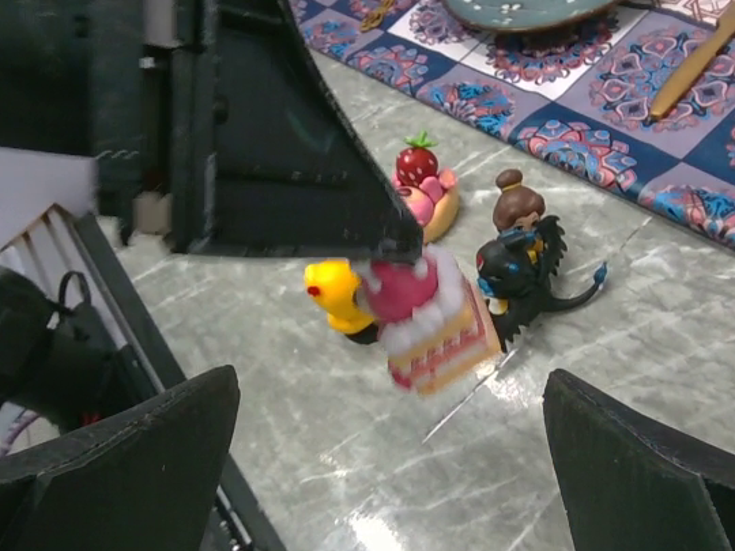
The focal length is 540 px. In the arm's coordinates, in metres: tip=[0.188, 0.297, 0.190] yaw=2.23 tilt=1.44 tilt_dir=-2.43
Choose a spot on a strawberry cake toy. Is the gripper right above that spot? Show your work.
Strawberry cake toy: pixel (426, 185)
Going straight down, the gripper lands at: (517, 511)
Offset right in the picture ≈ -0.034 m
Offset up in the picture ≈ 0.219 m
Picture right, in the arm's axes = (cos(yaw), sin(yaw)) = (cos(2.23), sin(2.23)) = (-0.612, 0.790)
Picture up, in the arm's axes = (-sin(yaw), cos(yaw)) = (-0.790, -0.612)
Move = offset right · picture right + offset up · picture up = -0.034 · (-0.612, 0.790) + 0.219 · (-0.790, -0.612) = (-0.152, -0.161) m
New position = tip + move = (0.188, 0.297) + (-0.152, -0.161) = (0.036, 0.136) m
Distance to move = √((-0.152)² + (-0.161)²) = 0.221 m
Lined up (within 0.02 m)? 0.221 ≥ 0.02, so no
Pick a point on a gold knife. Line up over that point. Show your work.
Gold knife: pixel (683, 80)
Going straight down, the gripper lands at: (517, 511)
Offset right in the picture ≈ 0.155 m
Offset up in the picture ≈ 0.288 m
Picture right, in the arm's axes = (cos(yaw), sin(yaw)) = (cos(2.23), sin(2.23)) = (-0.612, 0.790)
Picture up, in the arm's axes = (-sin(yaw), cos(yaw)) = (-0.790, -0.612)
Move = offset right · picture right + offset up · picture up = 0.155 · (-0.612, 0.790) + 0.288 · (-0.790, -0.612) = (-0.322, -0.054) m
New position = tip + move = (0.188, 0.297) + (-0.322, -0.054) = (-0.134, 0.243) m
Distance to move = √((-0.322)² + (-0.054)²) = 0.326 m
Lined up before moving (within 0.02 m)? 0.326 ≥ 0.02, so no
